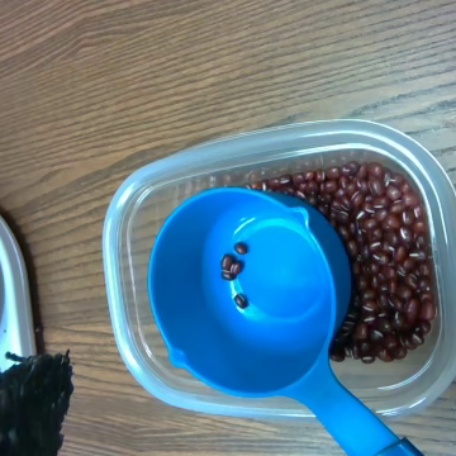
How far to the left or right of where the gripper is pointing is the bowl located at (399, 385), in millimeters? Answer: right 48 mm
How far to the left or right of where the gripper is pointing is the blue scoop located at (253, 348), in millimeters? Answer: left 10 mm
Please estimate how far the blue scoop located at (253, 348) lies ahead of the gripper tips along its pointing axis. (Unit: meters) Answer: 0.082 m
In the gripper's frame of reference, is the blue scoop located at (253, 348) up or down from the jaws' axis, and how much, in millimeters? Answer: down 63 mm
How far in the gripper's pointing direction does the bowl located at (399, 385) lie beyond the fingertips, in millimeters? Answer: 46 mm
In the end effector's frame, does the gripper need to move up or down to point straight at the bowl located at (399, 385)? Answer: down
